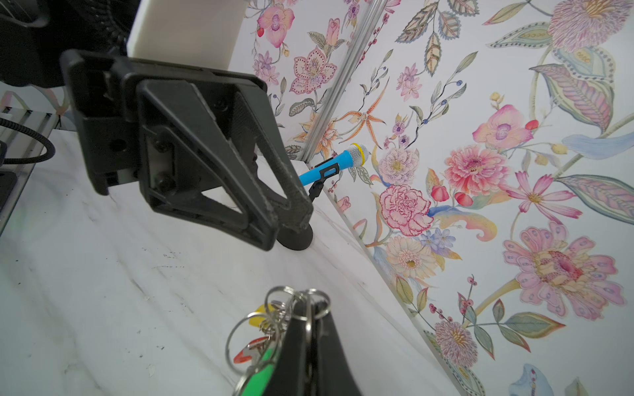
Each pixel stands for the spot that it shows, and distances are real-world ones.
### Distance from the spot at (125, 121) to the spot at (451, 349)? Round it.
roughly 71 centimeters

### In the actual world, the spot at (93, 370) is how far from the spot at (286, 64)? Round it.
roughly 75 centimeters

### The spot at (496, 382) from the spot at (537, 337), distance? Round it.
roughly 13 centimeters

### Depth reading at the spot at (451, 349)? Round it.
roughly 52 centimeters

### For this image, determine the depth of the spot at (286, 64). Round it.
roughly 71 centimeters

